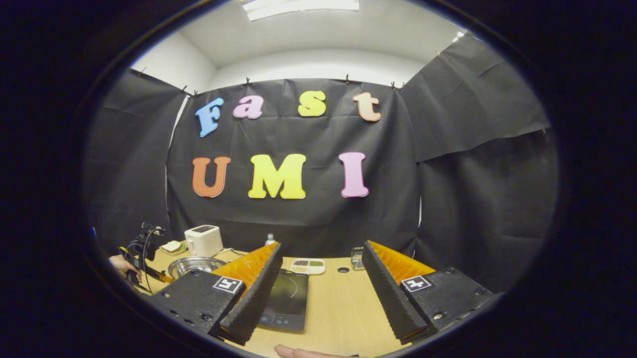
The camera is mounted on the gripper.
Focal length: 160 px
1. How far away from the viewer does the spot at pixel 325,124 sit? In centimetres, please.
It's roughly 100.9 centimetres from the lens.
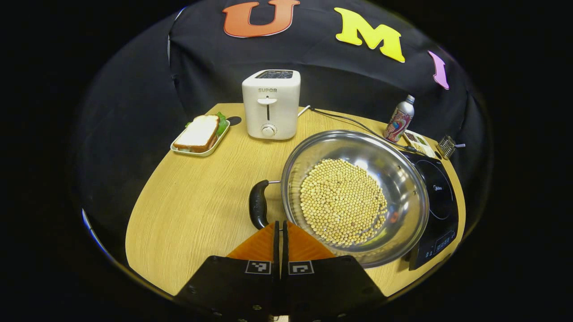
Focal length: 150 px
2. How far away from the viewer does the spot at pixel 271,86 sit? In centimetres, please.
It's roughly 21.2 centimetres from the lens.
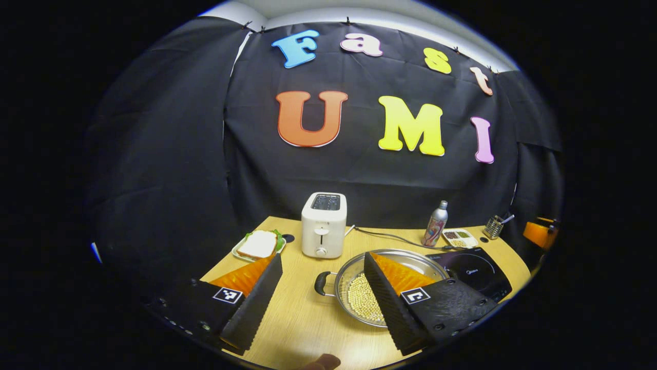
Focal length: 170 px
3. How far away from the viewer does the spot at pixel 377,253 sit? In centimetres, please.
It's roughly 37.0 centimetres from the lens.
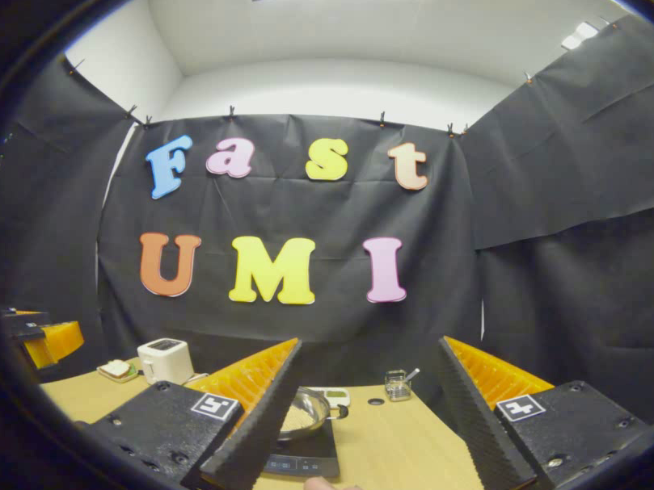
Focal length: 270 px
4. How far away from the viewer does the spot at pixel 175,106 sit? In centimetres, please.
It's roughly 189.0 centimetres from the lens.
